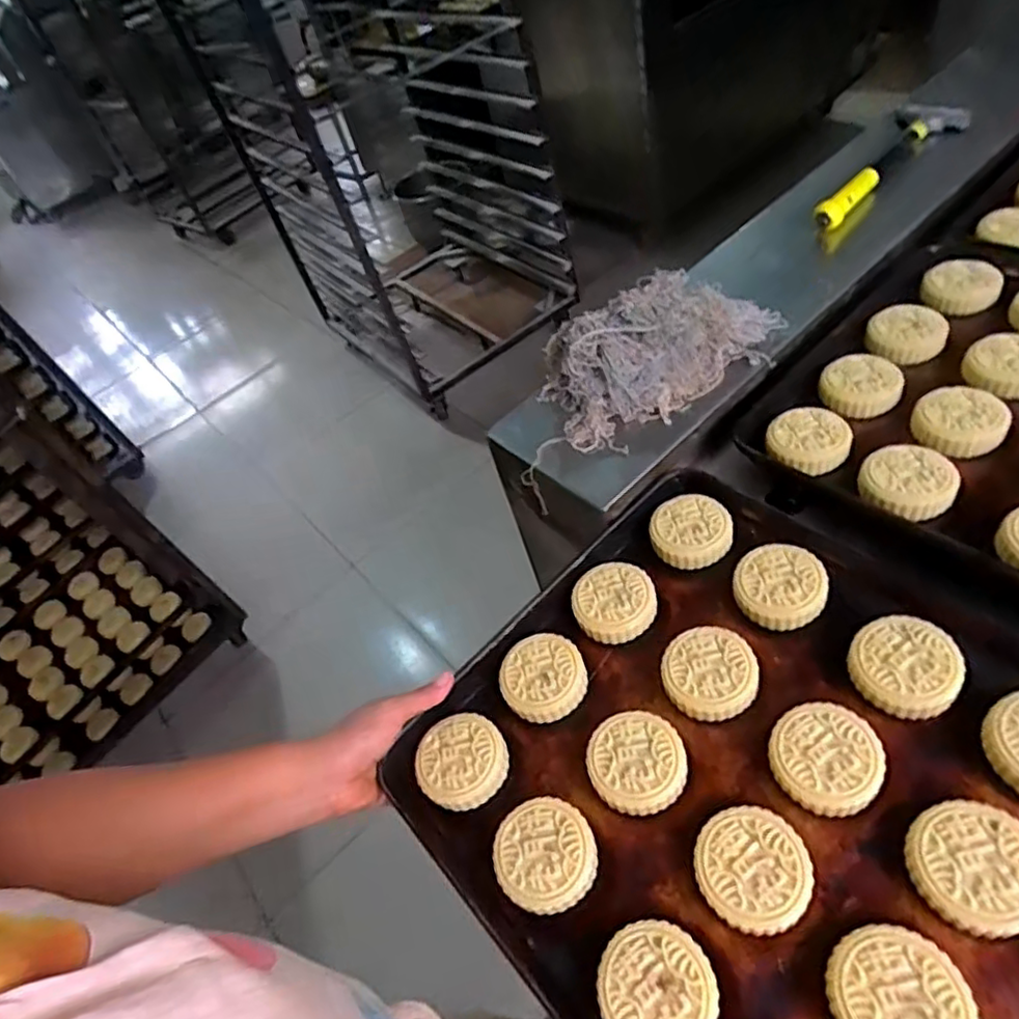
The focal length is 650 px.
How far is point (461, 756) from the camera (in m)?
0.510
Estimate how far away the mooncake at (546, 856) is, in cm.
47.3
